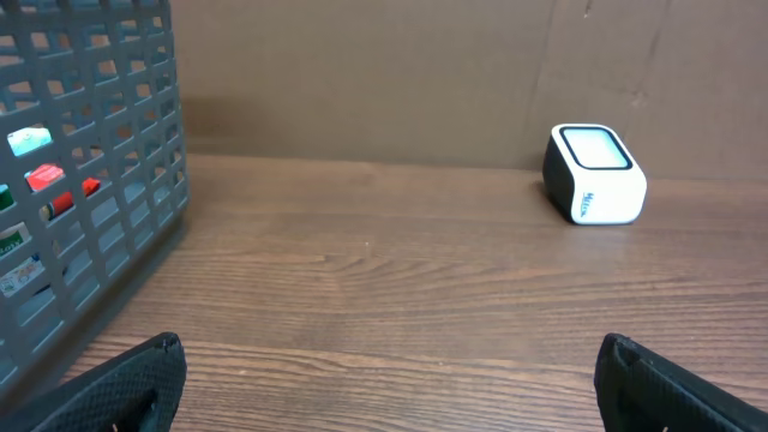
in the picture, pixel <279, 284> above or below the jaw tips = above
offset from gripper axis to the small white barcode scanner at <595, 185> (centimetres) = right: 24, then down: 9
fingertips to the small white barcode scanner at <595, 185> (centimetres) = 43
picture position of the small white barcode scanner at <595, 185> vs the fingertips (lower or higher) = higher
